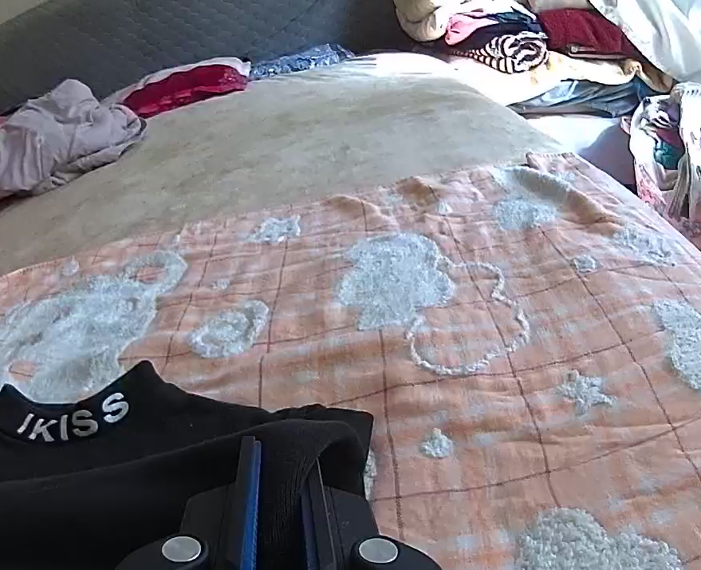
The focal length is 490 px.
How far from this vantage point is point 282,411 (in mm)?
280

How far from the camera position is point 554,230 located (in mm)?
414

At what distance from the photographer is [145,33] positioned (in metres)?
1.647

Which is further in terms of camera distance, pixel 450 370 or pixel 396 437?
pixel 450 370

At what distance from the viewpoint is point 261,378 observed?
0.314 metres

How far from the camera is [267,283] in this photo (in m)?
0.423

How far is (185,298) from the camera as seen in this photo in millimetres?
420

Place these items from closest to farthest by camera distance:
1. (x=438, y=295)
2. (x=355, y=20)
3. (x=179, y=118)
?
1. (x=438, y=295)
2. (x=179, y=118)
3. (x=355, y=20)

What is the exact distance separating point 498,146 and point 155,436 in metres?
0.554

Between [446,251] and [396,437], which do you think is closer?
[396,437]

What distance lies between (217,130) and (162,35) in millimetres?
1020

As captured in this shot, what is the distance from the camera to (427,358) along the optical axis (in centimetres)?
30.4

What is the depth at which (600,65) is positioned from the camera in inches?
49.48

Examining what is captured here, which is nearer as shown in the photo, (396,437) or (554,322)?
(396,437)

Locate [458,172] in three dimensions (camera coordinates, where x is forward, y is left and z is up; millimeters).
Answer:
(566, -131, 135)

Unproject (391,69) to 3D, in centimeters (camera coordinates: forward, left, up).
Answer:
(124.4, -12.5, 58.7)

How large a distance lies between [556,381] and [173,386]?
0.786ft

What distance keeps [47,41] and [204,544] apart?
7.364 ft

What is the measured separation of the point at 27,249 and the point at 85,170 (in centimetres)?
42.0

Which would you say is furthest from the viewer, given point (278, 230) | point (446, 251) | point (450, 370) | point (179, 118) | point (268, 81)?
point (268, 81)

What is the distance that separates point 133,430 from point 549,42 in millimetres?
1499

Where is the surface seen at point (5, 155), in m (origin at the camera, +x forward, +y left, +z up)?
(0.894, 0.774, 0.323)

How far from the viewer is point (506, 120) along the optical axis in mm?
733
